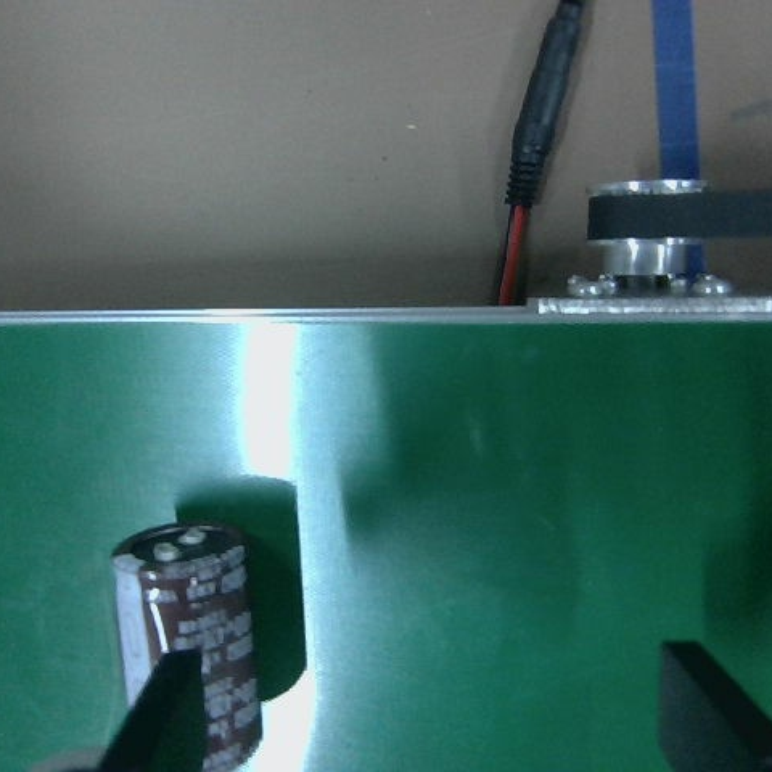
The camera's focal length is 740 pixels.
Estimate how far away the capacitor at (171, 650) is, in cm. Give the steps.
True size ≈ 3.1 cm
Endpoints: (122, 655), (252, 643)
Size in the image = √((252 - 122)² + (655 - 643)²) = 131 px
Distance = focal length × true size / size in the image = 740 × 3.1 / 131 = 17.5 cm
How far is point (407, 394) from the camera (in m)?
0.168
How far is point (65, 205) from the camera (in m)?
0.255
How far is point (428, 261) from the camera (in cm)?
22.9
